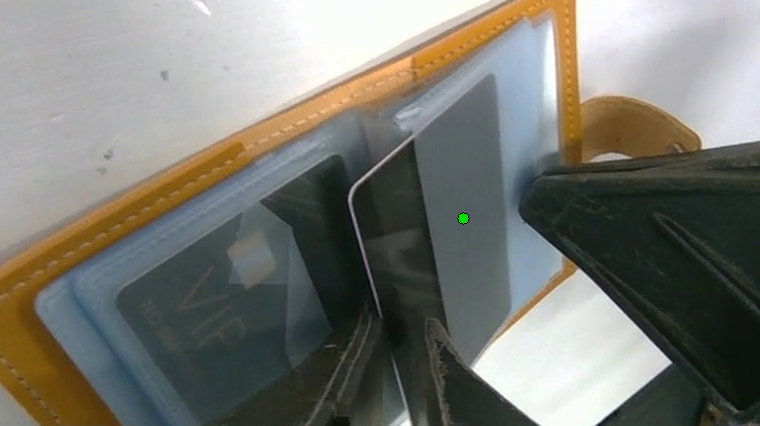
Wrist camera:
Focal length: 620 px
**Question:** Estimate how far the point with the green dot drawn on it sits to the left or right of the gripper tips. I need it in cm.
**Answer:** right: 1.6

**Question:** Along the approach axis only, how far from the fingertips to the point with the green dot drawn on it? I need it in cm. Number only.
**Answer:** 2.8

